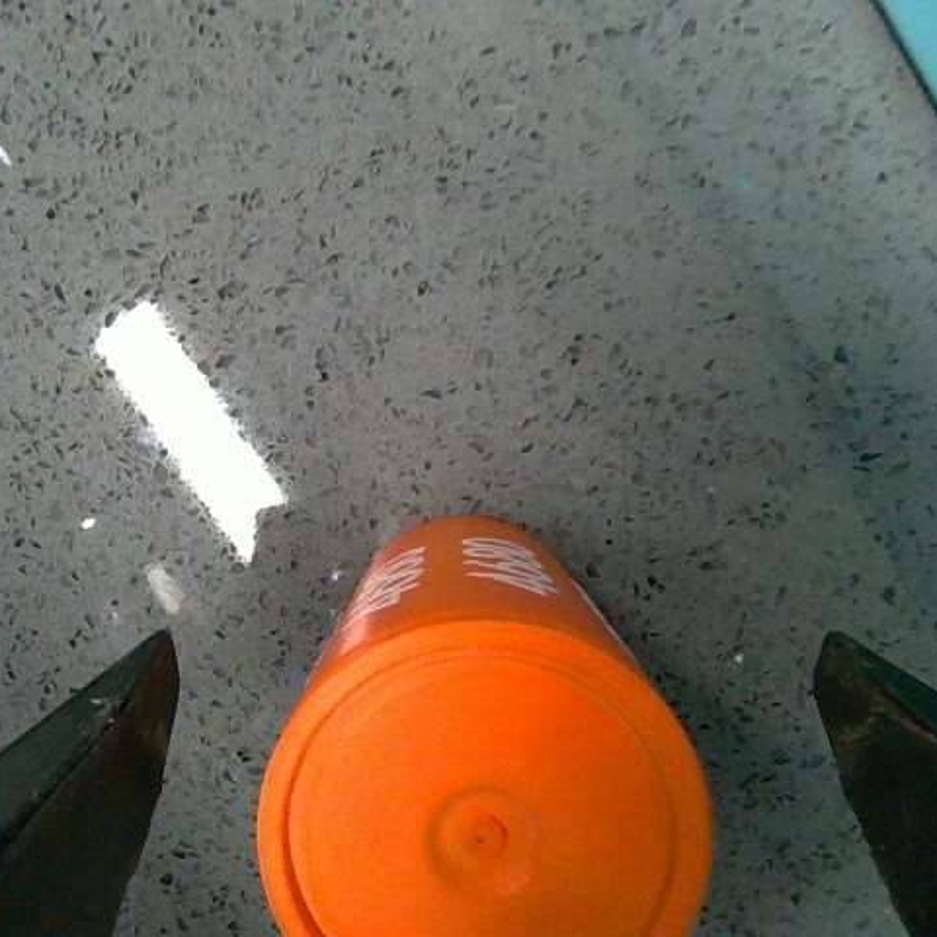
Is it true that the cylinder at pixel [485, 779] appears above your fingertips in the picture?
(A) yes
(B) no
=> B
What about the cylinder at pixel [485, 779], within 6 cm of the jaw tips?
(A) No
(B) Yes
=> B
